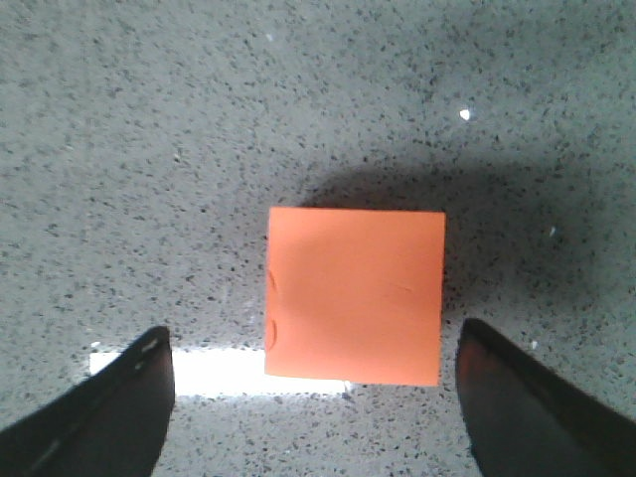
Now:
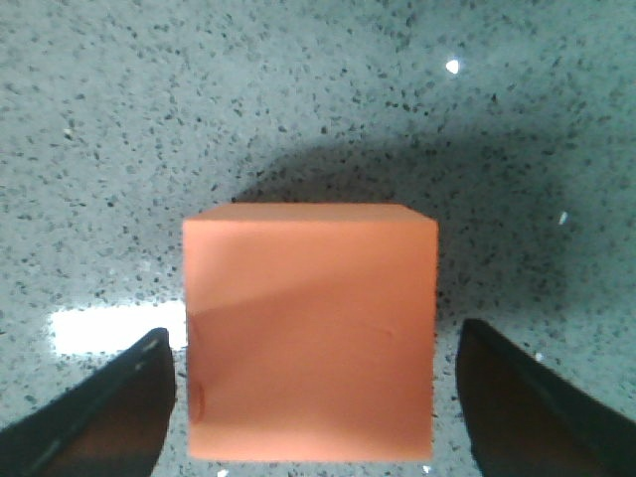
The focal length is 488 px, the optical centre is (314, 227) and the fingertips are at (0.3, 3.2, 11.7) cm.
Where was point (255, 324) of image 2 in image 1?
[315, 281]
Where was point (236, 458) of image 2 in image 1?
[296, 375]
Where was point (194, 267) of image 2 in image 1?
[275, 240]
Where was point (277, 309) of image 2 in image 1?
[330, 271]
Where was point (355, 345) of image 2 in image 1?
[384, 297]
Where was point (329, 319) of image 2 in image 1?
[367, 279]
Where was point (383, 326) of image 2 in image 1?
[405, 285]
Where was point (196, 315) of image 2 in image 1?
[274, 273]
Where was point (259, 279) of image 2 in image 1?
[319, 250]
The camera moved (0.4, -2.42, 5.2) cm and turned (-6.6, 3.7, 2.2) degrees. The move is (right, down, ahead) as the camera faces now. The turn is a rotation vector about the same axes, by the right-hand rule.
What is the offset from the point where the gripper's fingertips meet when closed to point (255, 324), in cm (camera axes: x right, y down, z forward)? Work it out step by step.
Match in image 1: (315, 281)
Lens distortion: small
With the camera's turn undone = (315, 281) rotated by (6.6, -3.7, -2.2) degrees = (284, 225)
Disparity in y = 225 - 324 = -99 px
Pixels from centre = 225 - 227 = -2 px
Depth = (focal length * move down - pixels from centre * move ahead) / disparity = (488 * (-2.42) - (-2) * 5.2) / (-99) = (-1180.96 - (-10.4)) / (-99) = -1170.56 / (-99) = 11.8 cm
Right of the camera = (x - centre x) * depth / focal length = (255 - 314) * 11.8 / 488 = -1.4 cm
Down from the camera = (y - centre y) * depth / focal length = (324 - 227) * 11.8 / 488 = 2.3 cm
Offset = (right, down, depth) - fingertips = (-1.4, 2.3, 11.8) - (0.3, 3.2, 11.7) = (-1.7, -0.9, 0.1) cm
If I closed now, would that point be between the fingertips? yes
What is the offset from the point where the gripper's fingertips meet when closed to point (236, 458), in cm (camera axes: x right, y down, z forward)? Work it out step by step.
Match in image 1: (296, 375)
Lens distortion: small
With the camera's turn undone = (296, 375) rotated by (6.6, -3.7, -2.2) degrees = (270, 317)
Disparity in y = 317 - 458 = -141 px
Pixels from centre = 317 - 227 = 90 px
Depth = (focal length * move down - pixels from centre * move ahead) / disparity = (488 * (-2.42) - 90 * 5.2) / (-141) = (-1180.96 - 468) / (-141) = -1648.96 / (-141) = 11.7 cm
Right of the camera = (x - centre x) * depth / focal length = (236 - 314) * 11.7 / 488 = -1.9 cm
Down from the camera = (y - centre y) * depth / focal length = (458 - 227) * 11.7 / 488 = 5.5 cm
Offset = (right, down, depth) - fingertips = (-1.9, 5.5, 11.7) - (0.3, 3.2, 11.7) = (-2.2, 2.3, 0.0) cm
If I closed now, would that point be between the fingertips? no
